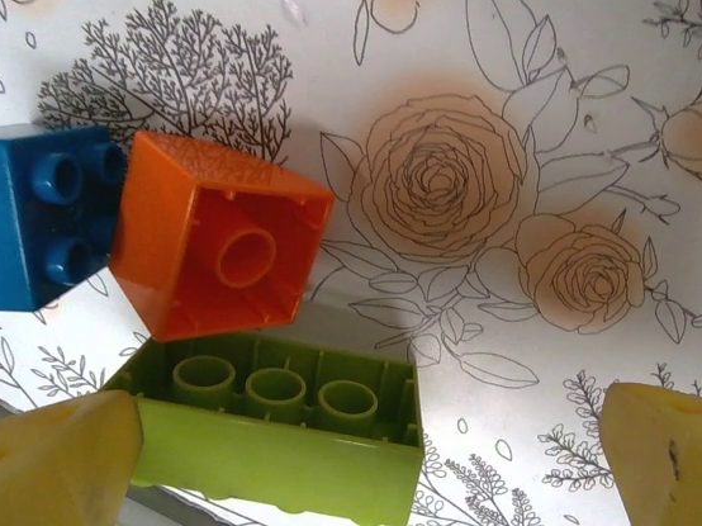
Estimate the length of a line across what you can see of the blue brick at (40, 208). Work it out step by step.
Real span ≈ 3.3 cm
Edge pixels: (40, 127), (40, 307)
Span in the image = 307 - 127 = 180 px
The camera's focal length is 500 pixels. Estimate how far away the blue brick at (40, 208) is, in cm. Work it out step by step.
Depth = focal length · real span / span in the image = 500 · 3.3 / 180 = 9.2 cm
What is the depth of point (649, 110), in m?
0.104
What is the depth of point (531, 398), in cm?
12.3
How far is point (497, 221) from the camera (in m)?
0.112
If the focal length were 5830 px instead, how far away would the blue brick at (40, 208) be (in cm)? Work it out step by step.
Depth = focal length · real span / span in the image = 5830 · 3.3 / 180 = 106.9 cm
